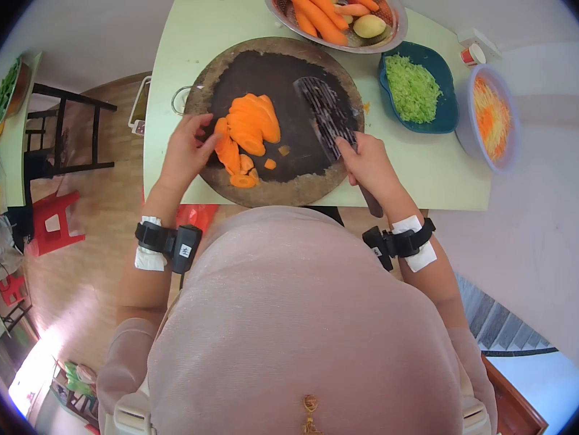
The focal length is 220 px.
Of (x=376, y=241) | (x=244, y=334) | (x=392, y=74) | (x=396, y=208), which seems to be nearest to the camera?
(x=244, y=334)

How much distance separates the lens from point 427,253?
0.262m

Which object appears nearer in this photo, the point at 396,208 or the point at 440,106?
the point at 396,208

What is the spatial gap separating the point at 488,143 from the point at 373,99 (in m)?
0.355

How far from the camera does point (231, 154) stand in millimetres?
365

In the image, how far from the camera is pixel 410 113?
0.416 m

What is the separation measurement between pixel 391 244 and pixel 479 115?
462 millimetres

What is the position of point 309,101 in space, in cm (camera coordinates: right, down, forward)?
(3.4, -19.8, 34.2)

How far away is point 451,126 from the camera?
1.315 ft

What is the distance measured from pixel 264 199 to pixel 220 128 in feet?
0.493

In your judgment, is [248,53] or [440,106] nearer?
[248,53]

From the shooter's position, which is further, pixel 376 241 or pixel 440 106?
pixel 440 106

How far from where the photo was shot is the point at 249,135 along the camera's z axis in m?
0.357

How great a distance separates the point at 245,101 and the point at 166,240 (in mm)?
257

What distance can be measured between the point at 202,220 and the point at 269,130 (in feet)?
2.497

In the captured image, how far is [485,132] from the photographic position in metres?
0.378

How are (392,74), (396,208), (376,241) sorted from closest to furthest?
1. (396,208)
2. (376,241)
3. (392,74)

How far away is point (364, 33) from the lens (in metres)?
0.345

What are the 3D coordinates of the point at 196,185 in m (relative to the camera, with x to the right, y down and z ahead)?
(-0.190, -0.065, 0.427)

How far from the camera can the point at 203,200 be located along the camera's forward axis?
0.439m

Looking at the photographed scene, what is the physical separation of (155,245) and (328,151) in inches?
12.68

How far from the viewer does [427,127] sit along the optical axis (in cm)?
43.5

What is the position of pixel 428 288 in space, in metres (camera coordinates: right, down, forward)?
(0.188, 0.098, 0.249)
